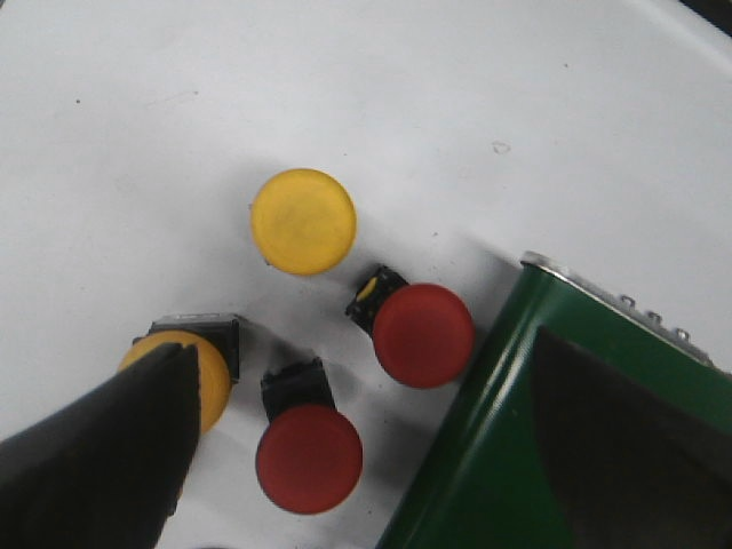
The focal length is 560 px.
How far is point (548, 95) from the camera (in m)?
0.29
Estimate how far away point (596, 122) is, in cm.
29.5
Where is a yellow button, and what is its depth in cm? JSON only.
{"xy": [303, 212], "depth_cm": 20.3}
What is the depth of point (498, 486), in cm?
21.9
